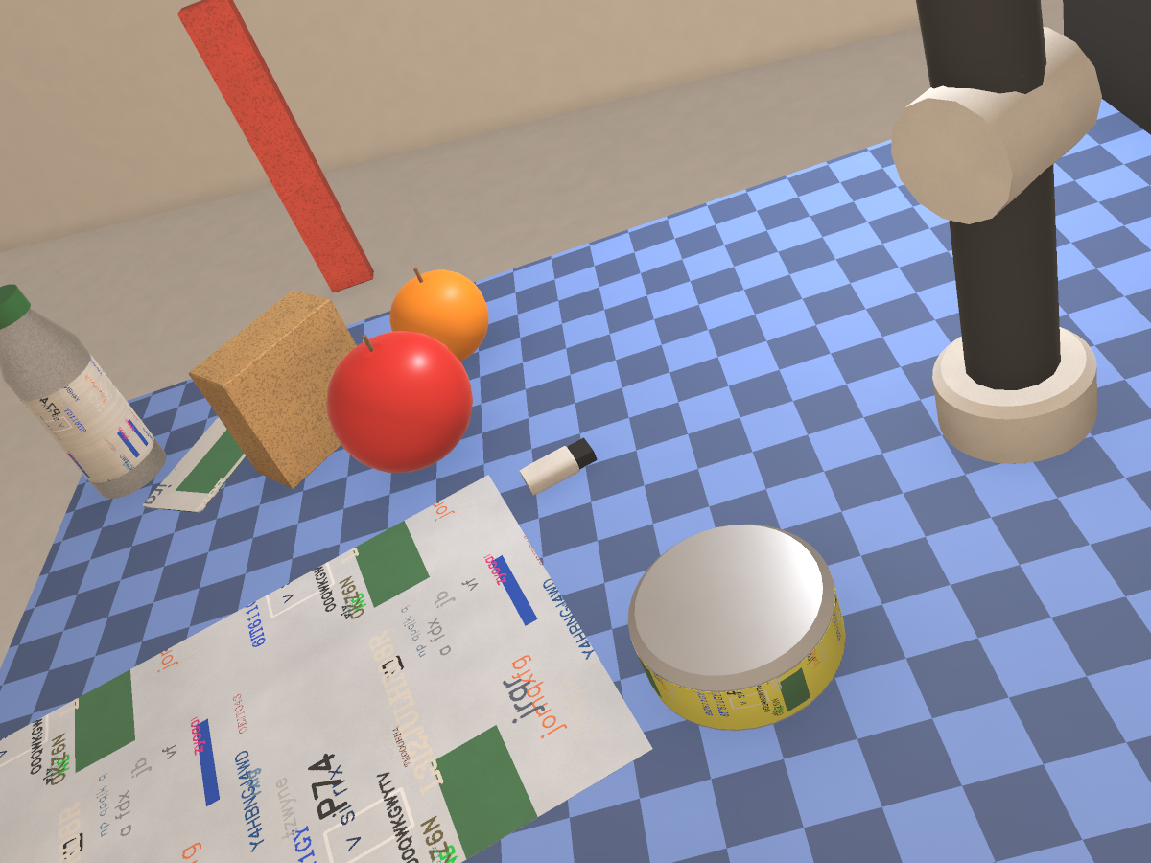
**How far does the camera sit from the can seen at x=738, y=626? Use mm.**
410

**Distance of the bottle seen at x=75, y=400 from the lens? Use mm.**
647

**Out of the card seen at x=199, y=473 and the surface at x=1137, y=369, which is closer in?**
surface at x=1137, y=369

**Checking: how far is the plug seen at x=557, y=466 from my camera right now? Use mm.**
556

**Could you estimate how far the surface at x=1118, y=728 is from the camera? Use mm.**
369

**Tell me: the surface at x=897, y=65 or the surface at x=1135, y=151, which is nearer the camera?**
surface at x=1135, y=151

